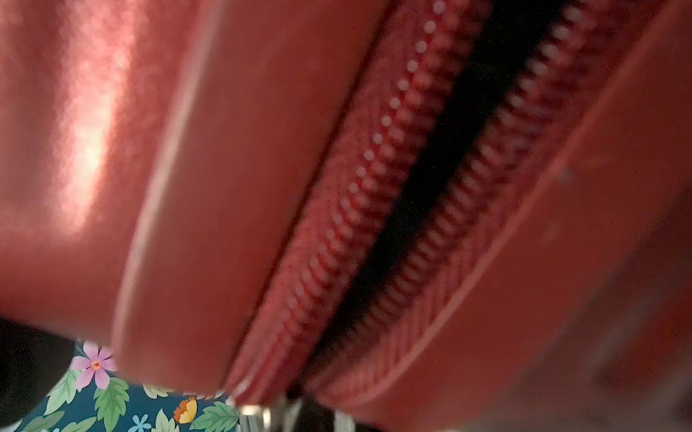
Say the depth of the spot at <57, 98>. 0.05 metres.
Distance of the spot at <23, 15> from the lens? 0.04 metres.
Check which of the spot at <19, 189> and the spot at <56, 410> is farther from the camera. The spot at <56, 410>.
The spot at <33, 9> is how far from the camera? 0.04 metres.
